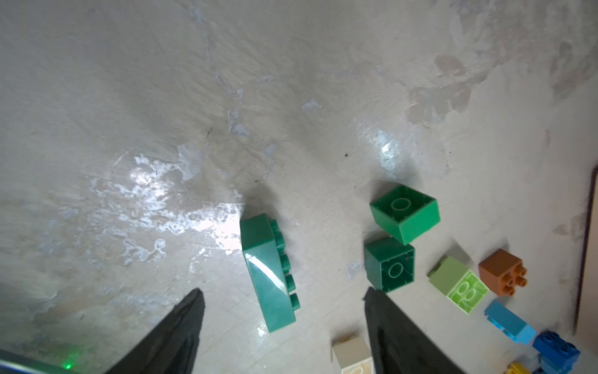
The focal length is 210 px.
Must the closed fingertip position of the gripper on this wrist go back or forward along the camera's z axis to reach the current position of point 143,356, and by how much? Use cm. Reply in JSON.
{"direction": "back", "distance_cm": 3.5}

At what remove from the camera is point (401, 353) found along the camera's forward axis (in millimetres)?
75

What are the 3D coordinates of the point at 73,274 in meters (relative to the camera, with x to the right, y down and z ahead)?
(-0.123, 0.050, 0.119)

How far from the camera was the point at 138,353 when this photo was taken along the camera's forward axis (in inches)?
2.41

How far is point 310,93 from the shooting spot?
0.413 feet

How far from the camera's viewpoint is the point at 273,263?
118 millimetres

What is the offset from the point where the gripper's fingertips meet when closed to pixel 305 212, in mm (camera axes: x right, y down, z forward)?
(11, -30, 53)

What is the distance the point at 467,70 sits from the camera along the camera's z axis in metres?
0.15

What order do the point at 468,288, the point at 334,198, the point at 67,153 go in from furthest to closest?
the point at 468,288 → the point at 334,198 → the point at 67,153

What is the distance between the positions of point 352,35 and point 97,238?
0.596 feet

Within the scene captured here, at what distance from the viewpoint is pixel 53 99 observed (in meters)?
0.10

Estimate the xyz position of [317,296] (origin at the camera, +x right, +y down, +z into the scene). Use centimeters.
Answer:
(2.3, 8.9, 17.4)

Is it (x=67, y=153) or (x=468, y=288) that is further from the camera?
(x=468, y=288)

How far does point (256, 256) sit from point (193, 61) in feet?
0.33

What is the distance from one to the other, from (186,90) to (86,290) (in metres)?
0.12

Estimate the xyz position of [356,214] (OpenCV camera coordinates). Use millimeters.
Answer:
(52, 24, 161)

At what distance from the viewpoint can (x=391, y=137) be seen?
0.491 feet

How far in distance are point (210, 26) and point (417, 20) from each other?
12.4 cm

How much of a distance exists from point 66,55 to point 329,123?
13.3 centimetres

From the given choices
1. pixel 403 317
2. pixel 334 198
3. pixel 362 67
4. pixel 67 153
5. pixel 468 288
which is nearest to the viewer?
pixel 403 317

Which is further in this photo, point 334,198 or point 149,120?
point 334,198

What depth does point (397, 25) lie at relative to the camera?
0.13m

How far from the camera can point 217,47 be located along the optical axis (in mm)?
107

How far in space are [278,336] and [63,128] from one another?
19.0 centimetres

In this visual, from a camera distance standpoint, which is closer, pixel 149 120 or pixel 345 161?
pixel 149 120

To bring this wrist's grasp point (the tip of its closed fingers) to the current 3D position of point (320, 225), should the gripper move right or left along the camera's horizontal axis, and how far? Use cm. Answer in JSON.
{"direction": "right", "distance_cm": 2.2}

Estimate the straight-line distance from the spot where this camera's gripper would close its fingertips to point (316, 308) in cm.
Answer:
9.8
